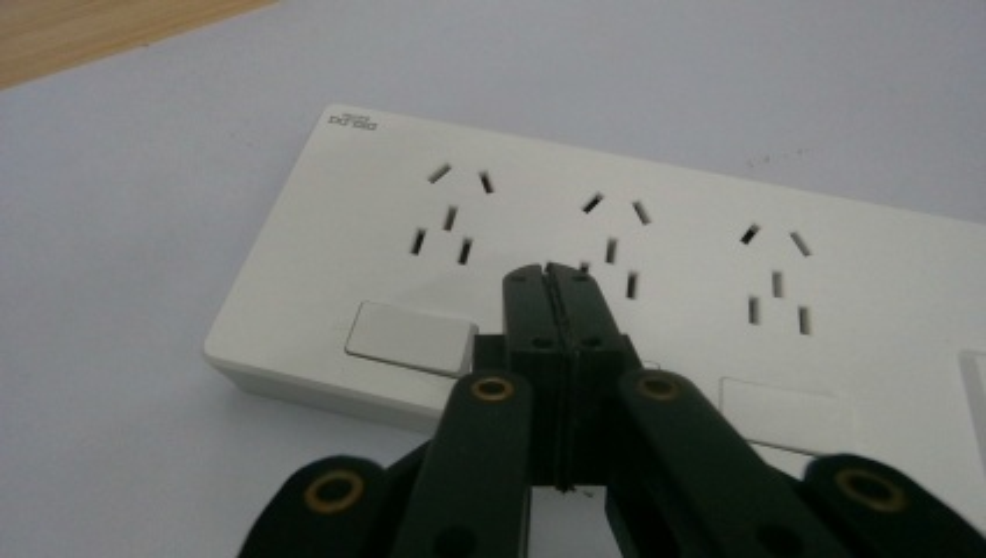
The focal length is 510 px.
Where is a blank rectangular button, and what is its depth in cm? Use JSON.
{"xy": [415, 340], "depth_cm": 12.0}
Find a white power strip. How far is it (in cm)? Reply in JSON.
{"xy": [791, 296], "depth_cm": 13.0}
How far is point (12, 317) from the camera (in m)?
0.15
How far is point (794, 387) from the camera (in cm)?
11.9
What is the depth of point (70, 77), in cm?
19.1
